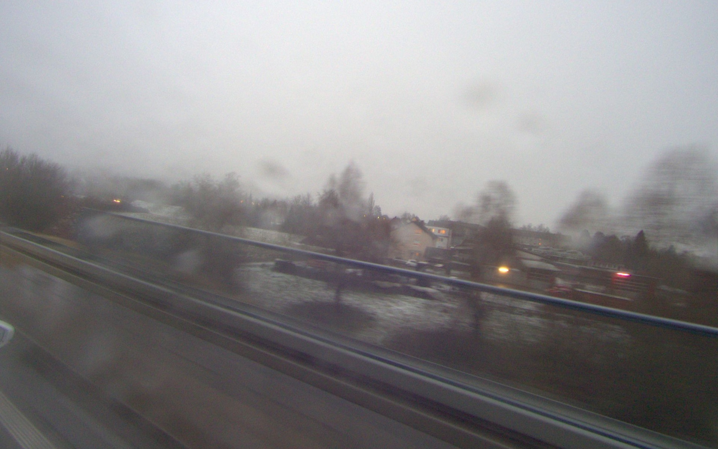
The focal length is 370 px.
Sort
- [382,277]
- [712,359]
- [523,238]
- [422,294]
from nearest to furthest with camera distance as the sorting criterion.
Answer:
[422,294], [382,277], [523,238], [712,359]

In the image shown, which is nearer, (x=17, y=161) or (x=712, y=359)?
(x=712, y=359)

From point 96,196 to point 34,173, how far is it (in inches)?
255

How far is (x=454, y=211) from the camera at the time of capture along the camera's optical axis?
3599 centimetres

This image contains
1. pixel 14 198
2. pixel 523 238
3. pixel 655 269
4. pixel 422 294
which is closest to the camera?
pixel 422 294

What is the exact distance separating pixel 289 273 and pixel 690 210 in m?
22.3

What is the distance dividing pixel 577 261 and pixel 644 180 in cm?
801

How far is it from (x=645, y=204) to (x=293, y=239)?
22622mm

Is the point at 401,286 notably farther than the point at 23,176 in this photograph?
No

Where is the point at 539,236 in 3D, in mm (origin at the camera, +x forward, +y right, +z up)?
(14262, 6932, -81)

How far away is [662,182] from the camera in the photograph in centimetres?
2022

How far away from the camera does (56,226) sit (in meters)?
33.7

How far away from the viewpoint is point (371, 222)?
134 ft

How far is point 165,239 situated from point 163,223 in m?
0.25

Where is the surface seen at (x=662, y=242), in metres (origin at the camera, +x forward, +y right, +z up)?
(17.76, 14.55, -0.35)

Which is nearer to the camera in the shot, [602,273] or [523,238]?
[523,238]

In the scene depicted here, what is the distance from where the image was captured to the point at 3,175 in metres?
34.3

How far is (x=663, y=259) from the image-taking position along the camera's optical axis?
19497 millimetres

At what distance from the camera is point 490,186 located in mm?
34743

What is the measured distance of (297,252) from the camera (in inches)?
163

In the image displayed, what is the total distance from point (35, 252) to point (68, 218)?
37504mm

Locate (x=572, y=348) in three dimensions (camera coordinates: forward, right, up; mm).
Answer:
(29525, 16980, -8757)

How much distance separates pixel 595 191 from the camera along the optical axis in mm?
28191
